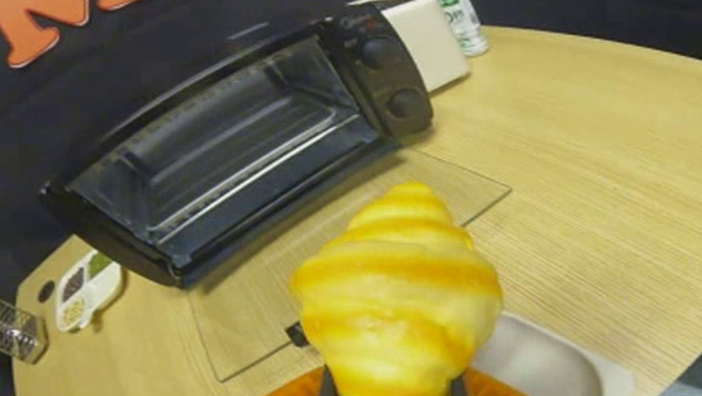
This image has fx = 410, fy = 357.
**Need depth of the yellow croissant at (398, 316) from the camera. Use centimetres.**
11.7

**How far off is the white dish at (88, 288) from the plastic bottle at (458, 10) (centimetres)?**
71.3

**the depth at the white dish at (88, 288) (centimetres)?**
46.7

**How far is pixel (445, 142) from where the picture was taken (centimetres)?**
44.3

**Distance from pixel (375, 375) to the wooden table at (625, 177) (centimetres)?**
30.8

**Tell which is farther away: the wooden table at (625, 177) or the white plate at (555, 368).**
wooden table

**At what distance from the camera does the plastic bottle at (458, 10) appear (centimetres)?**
58.5

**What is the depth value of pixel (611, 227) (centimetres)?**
26.9

